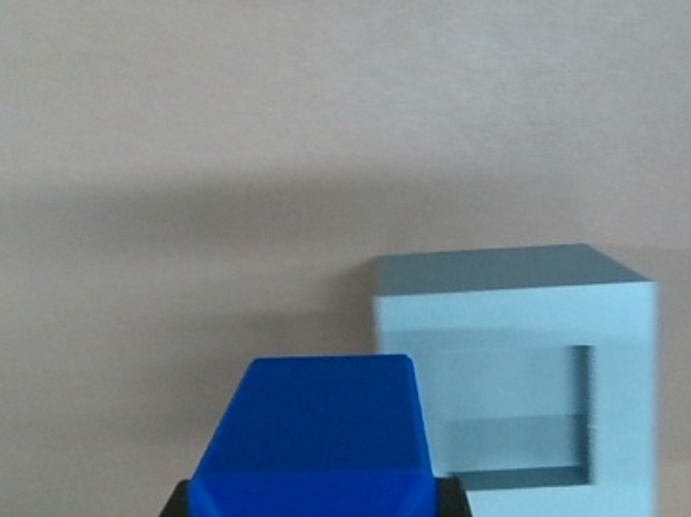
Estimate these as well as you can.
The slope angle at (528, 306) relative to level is 0 deg.
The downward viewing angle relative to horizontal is 79 deg.
